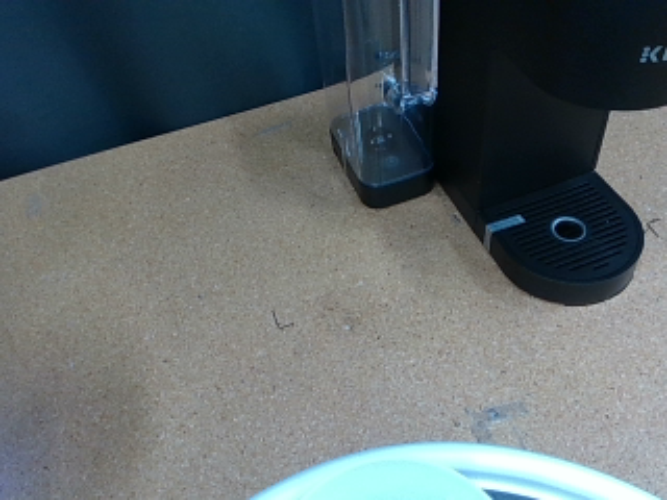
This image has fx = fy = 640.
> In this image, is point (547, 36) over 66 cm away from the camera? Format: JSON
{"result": false}
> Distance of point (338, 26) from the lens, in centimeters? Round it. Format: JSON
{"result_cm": 49}
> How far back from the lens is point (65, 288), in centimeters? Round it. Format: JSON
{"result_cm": 59}
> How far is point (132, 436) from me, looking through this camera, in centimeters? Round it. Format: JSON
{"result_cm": 49}
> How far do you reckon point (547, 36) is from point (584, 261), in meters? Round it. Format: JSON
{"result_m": 0.21}
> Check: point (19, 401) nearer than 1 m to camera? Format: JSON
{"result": true}
